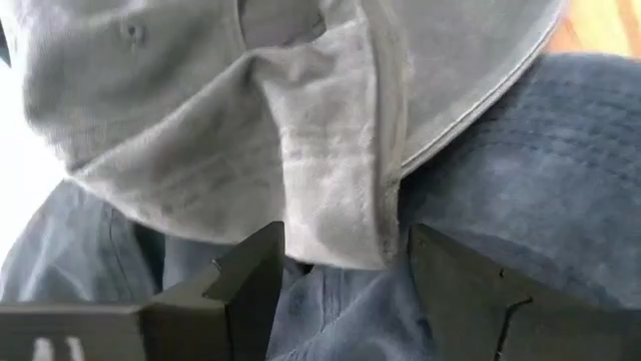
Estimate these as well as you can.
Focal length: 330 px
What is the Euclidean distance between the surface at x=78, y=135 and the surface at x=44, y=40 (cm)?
Straight line: 3.7 cm.

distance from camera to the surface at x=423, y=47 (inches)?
4.9 in from the camera.

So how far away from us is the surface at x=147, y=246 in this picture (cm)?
Around 15.2 cm.

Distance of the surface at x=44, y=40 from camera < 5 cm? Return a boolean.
False

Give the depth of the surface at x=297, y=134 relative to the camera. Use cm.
Roughly 12.2 cm.

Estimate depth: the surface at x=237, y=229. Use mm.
I'd say 134 mm.

